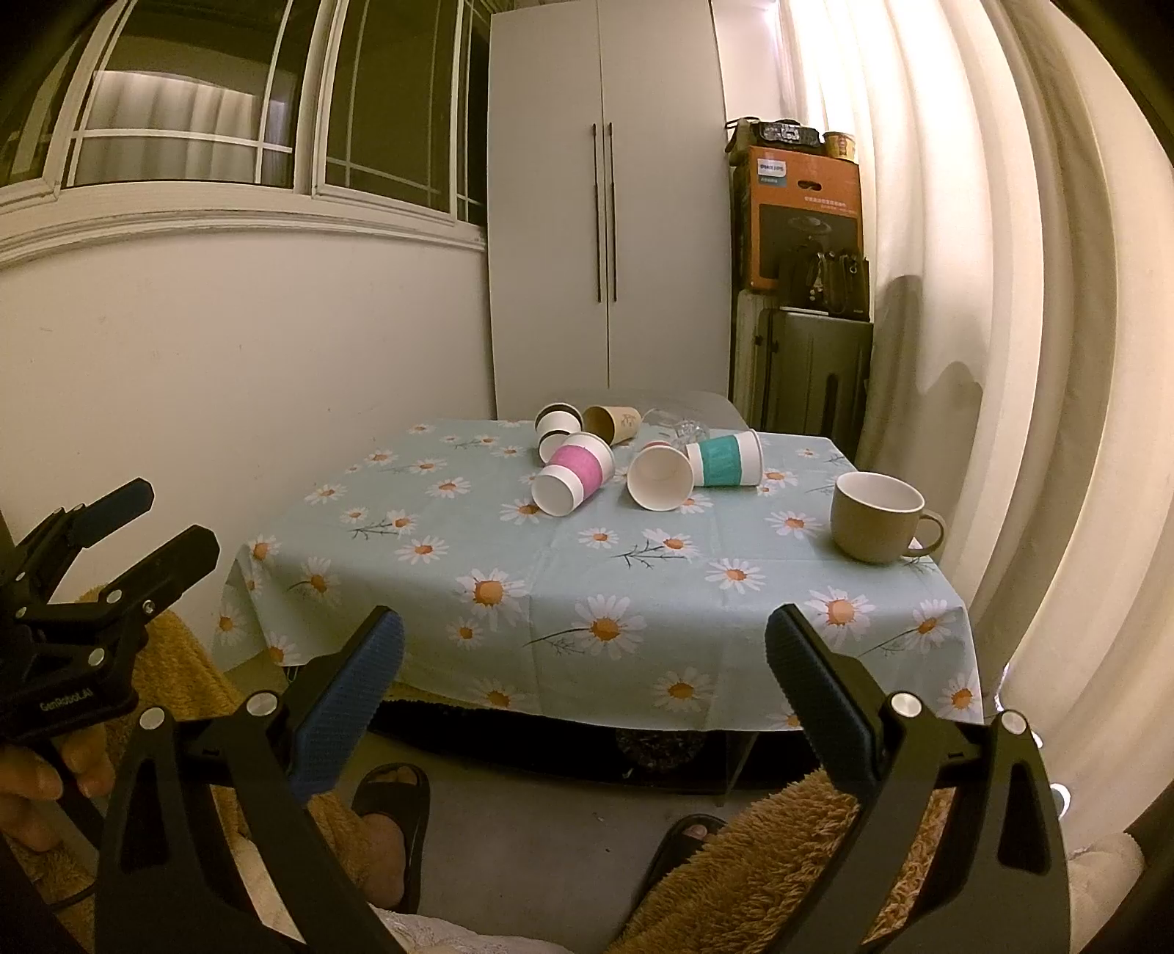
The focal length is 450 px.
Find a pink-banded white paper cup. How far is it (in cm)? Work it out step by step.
Pixel: (580, 465)
Opposite edges: (543, 511), (602, 440)
Apparent span = √((602 − 543)² + (511 − 440)²) = 92 px
Actual span ≈ 11.0 cm
Depth = focal length × actual span / apparent span = 450 × 11.0 / 92 = 53.8 cm
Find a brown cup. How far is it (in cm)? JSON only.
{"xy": [878, 511], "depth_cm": 34.6}
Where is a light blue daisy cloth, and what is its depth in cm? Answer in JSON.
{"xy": [609, 614], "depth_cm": 35.9}
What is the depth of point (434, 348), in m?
1.46
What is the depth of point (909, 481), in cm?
95.6
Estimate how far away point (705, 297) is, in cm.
164.1
